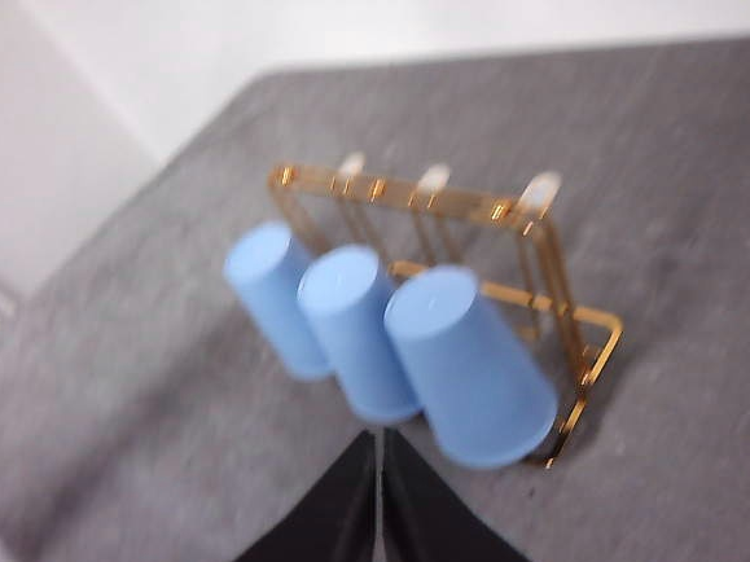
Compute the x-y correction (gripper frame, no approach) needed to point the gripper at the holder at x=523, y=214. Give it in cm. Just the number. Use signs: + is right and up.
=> 7.7, 0.7
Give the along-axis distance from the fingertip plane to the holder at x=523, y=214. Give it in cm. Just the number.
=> 20.1
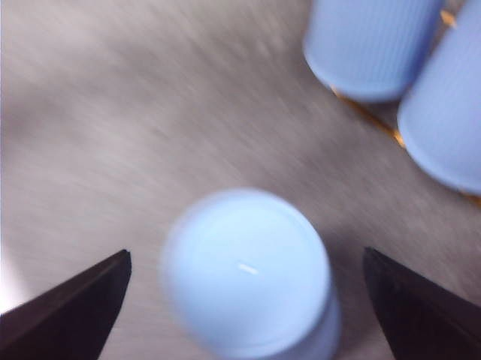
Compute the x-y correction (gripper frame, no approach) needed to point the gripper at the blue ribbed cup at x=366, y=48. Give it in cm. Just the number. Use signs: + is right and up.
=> 6.9, 7.1
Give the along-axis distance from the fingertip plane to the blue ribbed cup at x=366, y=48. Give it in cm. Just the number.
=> 10.8
